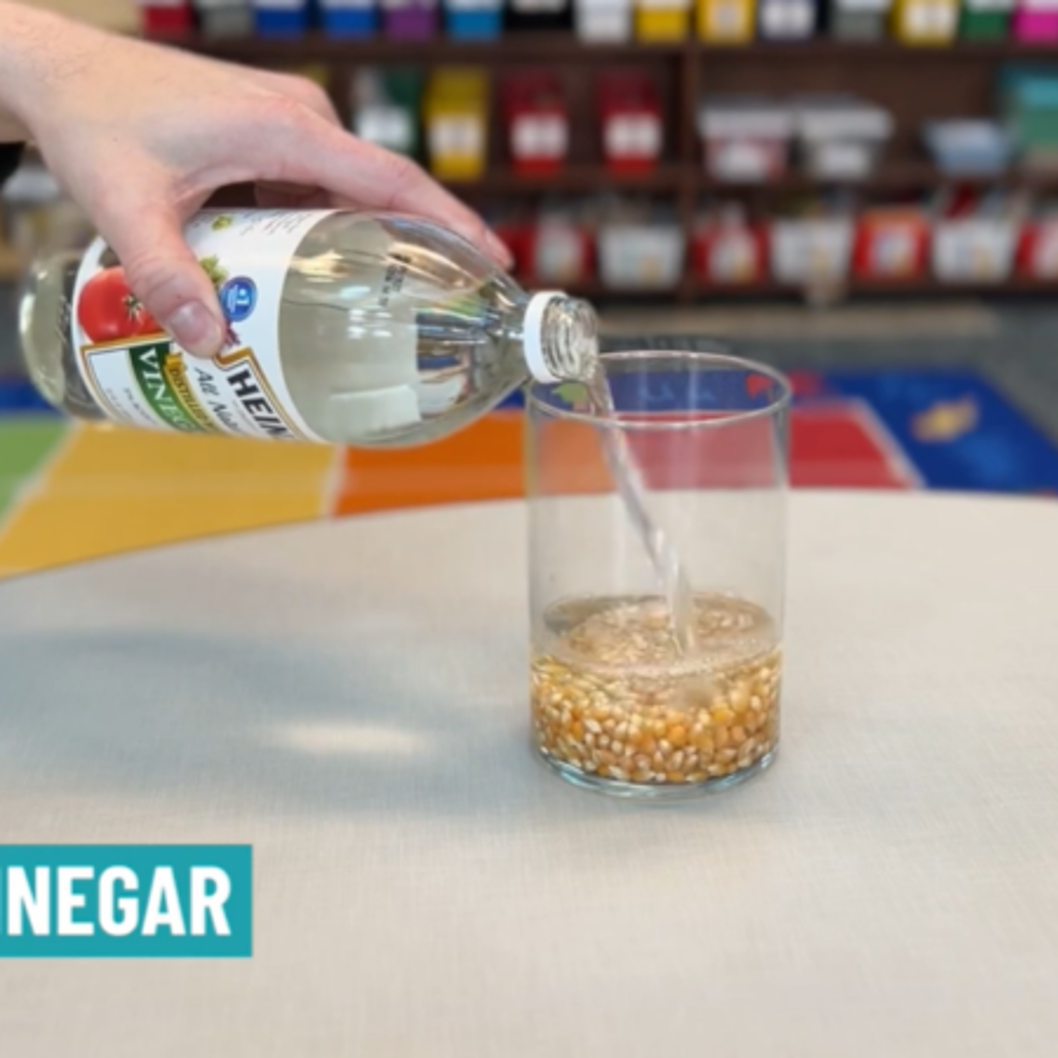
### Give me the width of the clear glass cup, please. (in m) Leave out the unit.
0.089

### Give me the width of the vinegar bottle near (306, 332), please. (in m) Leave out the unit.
0.079

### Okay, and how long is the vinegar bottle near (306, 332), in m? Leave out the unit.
0.202

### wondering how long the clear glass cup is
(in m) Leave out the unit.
0.157

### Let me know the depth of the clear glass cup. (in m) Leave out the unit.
0.942

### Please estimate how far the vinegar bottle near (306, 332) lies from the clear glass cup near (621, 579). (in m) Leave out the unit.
0.146

